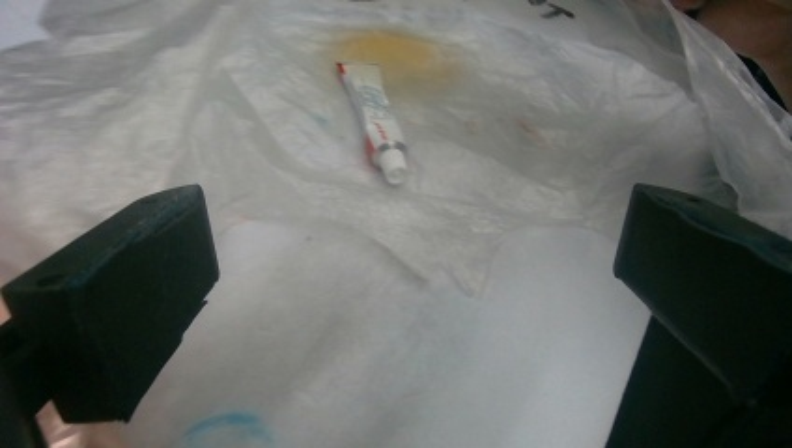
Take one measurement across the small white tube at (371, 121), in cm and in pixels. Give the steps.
Physical size ≈ 2.1 cm
Edges: (360, 126), (390, 115)
Apparent size = √((390 - 360)² + (126 - 115)²) = 32 px
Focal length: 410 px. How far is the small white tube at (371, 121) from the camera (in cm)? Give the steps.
Distance from the camera = focal length × physical size / apparent size = 410 × 2.1 / 32 = 26.9 cm
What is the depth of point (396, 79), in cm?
30.7
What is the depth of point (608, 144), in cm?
28.1
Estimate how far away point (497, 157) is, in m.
0.271
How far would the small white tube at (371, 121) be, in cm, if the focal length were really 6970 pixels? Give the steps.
Distance from the camera = focal length × physical size / apparent size = 6970 × 2.1 / 32 = 457.4 cm
